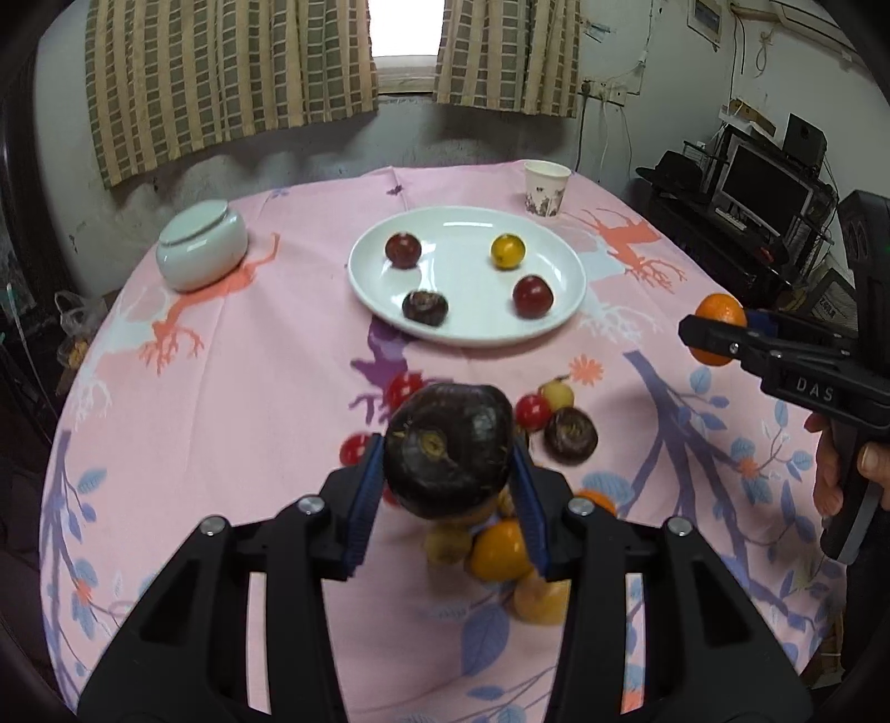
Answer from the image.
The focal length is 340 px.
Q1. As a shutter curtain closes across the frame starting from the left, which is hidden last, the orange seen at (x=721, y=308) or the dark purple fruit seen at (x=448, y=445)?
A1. the orange

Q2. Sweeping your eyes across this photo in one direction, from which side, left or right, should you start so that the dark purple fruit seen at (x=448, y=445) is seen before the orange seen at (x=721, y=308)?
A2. left

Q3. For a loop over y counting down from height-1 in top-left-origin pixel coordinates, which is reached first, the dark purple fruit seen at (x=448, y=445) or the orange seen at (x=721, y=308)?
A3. the dark purple fruit

